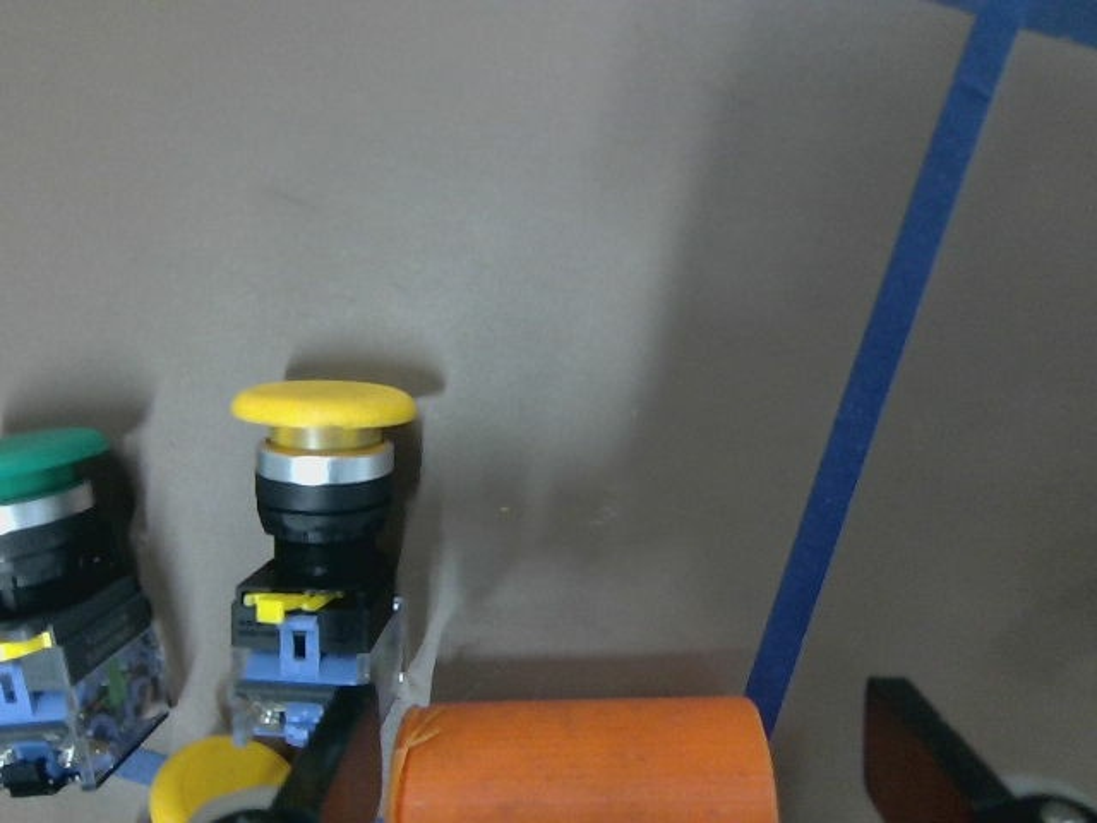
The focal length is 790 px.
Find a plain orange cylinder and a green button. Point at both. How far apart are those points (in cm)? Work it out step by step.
Plain orange cylinder: pixel (660, 758), depth ≈ 17.1 cm
Green button: pixel (40, 462), depth ≈ 16.9 cm
Gap across the image ≈ 14.7 cm
Depth gap = 17.1 - 16.9 = 0.2 cm
Straight-line distance = √(gap across the image² + depth gap²) = √(14.7² + 0.2²) = 14.7 cm
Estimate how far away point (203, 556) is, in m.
0.201
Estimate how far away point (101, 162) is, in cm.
18.8
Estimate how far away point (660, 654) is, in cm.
20.1
